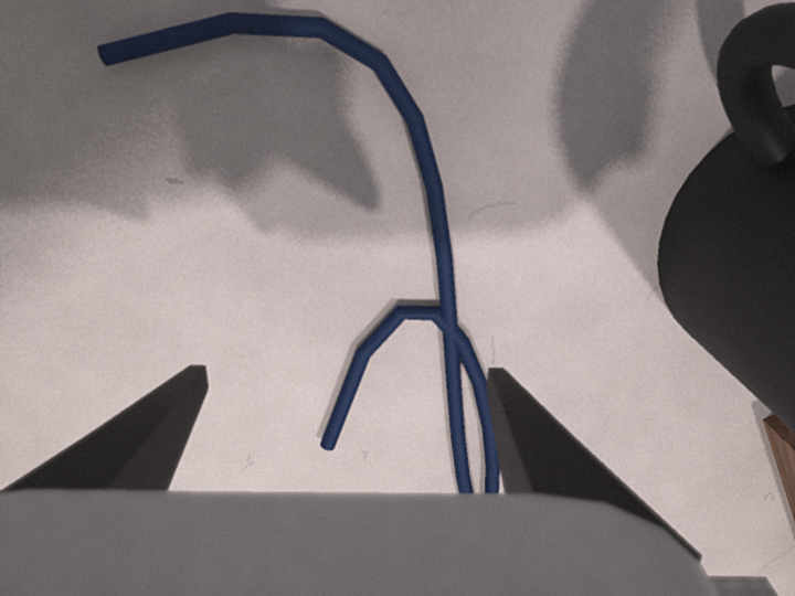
(1) Give the horizontal offset in the image from the fingertips to pixel [585, 24]. (in mm)
Solution: right by 53 mm
(2) Give the horizontal offset in the image from the fingertips to pixel [761, 14]. (in mm)
Solution: right by 71 mm
(3) Give the horizontal offset in the image from the fingertips to pixel [543, 306]. (in mm)
Solution: right by 50 mm
(4) Would the hand remain short of pixel [585, 24] following a 90 mm forward move along its axis? Return a boolean.
Solution: false
(5) Report the distance pixel [543, 306] lies ahead of the fingertips along the gripper's heading. (in mm)
Solution: 52 mm
